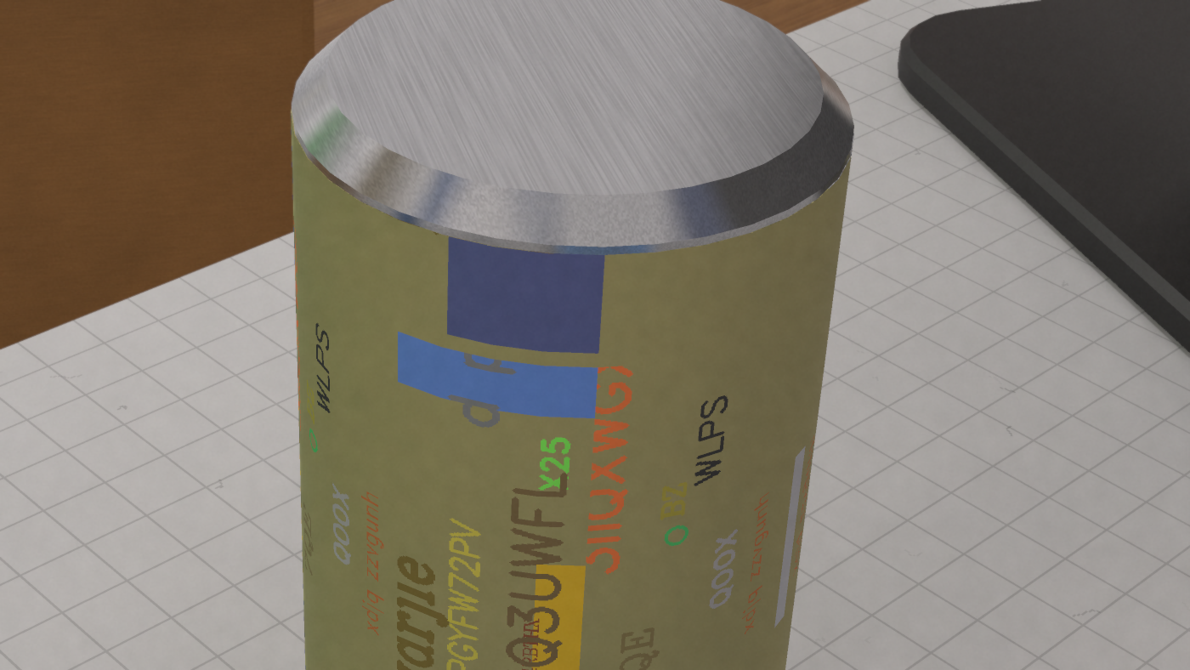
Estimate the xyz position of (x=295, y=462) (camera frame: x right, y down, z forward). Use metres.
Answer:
(-0.054, 0.023, 0.396)

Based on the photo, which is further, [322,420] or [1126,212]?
[1126,212]

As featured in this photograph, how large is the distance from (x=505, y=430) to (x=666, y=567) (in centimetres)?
2.8

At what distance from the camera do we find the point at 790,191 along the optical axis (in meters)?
0.243

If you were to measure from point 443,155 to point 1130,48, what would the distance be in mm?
337

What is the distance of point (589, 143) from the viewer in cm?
24.4

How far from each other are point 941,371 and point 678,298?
0.202 m

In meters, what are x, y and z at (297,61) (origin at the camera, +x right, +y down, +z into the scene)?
(-0.179, -0.164, 1.331)

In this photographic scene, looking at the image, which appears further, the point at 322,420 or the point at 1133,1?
the point at 1133,1

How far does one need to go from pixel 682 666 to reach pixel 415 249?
66 millimetres

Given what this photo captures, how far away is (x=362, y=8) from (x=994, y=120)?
160.0cm

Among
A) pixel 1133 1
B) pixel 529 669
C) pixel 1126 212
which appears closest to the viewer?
pixel 529 669

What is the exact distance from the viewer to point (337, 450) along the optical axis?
0.863 ft

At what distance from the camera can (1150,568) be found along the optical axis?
0.383m

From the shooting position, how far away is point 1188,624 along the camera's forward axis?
37.1 cm

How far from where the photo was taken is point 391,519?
26.0 cm

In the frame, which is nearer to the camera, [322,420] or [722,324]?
[722,324]

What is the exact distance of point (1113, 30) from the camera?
548 millimetres

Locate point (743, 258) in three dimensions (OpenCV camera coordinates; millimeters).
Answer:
(16, -8, 240)

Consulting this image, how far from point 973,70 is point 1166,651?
7.73 inches

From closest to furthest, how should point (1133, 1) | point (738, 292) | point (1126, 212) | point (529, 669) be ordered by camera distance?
1. point (738, 292)
2. point (529, 669)
3. point (1126, 212)
4. point (1133, 1)

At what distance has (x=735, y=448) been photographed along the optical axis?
255 millimetres

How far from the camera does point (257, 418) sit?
1.336 feet
